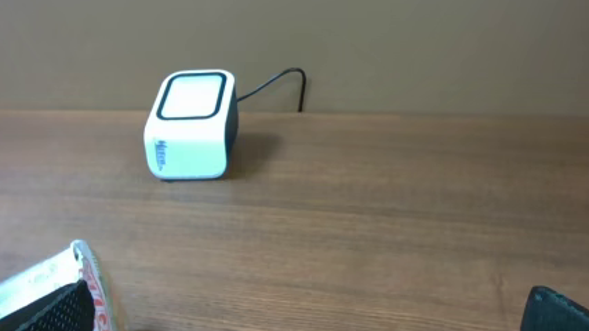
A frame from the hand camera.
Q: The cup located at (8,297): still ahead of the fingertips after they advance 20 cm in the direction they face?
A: no
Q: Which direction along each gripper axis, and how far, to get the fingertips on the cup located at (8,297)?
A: left by 159 mm, down by 101 mm, forward by 107 mm
